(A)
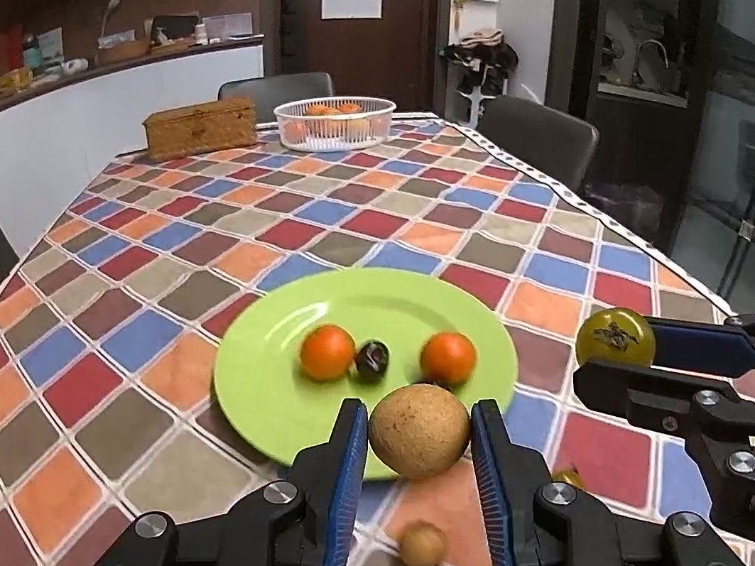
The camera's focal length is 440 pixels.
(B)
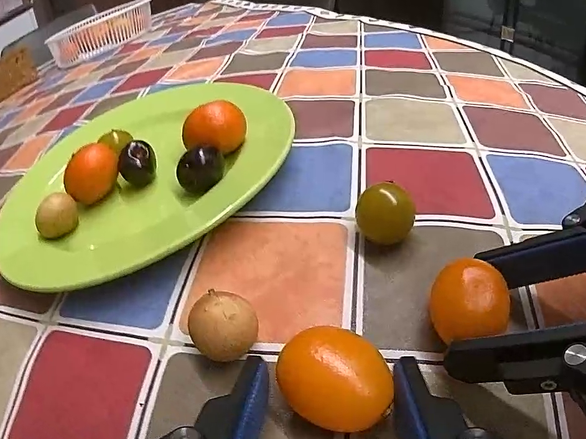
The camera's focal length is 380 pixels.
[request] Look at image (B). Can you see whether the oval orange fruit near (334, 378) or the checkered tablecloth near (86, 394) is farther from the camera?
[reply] It would be the checkered tablecloth.
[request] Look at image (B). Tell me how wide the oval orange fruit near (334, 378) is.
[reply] About 37 millimetres, judging by the image.
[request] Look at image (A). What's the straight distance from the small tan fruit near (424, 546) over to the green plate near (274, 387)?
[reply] Around 157 millimetres, point to point.
